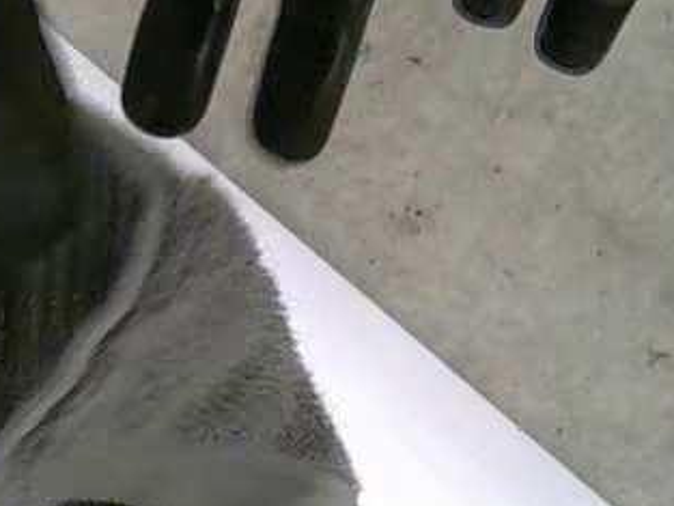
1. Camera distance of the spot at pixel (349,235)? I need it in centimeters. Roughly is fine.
69
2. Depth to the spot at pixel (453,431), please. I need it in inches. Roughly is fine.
22
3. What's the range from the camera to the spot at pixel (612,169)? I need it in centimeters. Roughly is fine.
64
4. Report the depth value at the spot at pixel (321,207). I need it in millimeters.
694
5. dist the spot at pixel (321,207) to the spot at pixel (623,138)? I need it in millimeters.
230
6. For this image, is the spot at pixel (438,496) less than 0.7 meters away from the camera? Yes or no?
yes
